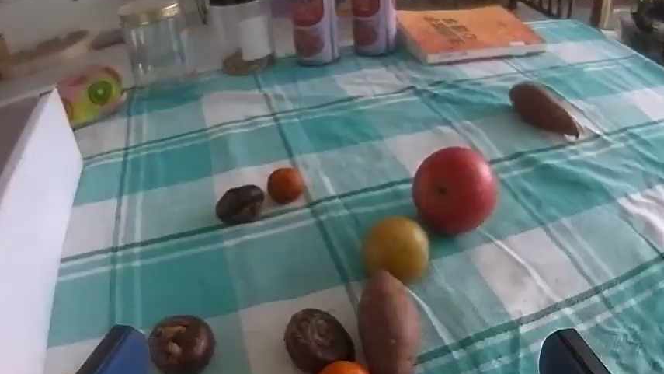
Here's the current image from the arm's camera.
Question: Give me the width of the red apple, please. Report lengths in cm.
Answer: 6.5 cm

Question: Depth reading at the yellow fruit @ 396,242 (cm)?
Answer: 32.1 cm

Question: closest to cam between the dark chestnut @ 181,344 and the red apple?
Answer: the dark chestnut

